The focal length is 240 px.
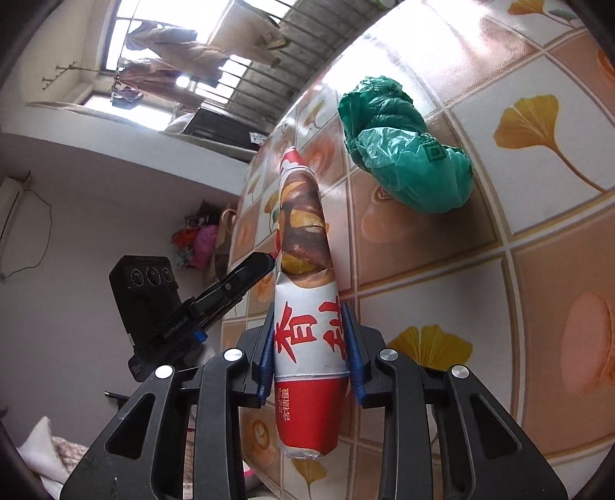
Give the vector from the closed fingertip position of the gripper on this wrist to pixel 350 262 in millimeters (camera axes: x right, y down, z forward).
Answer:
(25, -30, 40)

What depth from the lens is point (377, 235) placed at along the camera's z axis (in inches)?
5.98

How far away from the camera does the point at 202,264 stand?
131.9cm

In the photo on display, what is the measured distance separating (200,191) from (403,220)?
55.03 inches

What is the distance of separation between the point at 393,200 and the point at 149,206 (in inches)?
64.57

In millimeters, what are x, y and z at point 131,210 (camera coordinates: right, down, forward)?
(-1287, -299, 1267)

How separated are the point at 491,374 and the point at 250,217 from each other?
1.309 feet

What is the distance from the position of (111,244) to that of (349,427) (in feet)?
6.330

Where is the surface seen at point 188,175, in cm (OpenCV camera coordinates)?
(-73.9, -45.5, 118.2)

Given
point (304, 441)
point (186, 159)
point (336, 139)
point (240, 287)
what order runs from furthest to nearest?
1. point (186, 159)
2. point (336, 139)
3. point (240, 287)
4. point (304, 441)

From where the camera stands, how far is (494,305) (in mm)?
81

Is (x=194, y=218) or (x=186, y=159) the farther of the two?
(x=194, y=218)

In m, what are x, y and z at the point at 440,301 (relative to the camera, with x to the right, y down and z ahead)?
(0.063, 0.024, 0.105)

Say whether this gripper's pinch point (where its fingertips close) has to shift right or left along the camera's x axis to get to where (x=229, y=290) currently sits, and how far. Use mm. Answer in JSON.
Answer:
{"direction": "left", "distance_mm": 65}

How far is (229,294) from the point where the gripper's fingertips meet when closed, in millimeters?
75

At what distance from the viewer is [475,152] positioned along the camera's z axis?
9.8 centimetres

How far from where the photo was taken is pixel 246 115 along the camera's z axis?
87.69 inches

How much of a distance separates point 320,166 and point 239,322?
0.774 ft

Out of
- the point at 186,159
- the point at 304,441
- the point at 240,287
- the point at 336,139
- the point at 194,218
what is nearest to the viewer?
the point at 304,441

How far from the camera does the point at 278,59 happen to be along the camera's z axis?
5.166ft

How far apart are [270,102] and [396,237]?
8.431 feet

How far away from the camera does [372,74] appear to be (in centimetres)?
19.3

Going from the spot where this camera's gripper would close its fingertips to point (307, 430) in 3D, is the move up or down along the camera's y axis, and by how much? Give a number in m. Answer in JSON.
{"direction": "down", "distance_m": 0.033}

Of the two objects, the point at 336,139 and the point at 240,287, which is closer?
the point at 240,287

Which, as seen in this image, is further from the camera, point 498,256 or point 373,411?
point 373,411

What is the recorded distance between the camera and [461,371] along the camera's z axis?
0.065 metres

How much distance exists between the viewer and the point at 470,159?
0.331ft
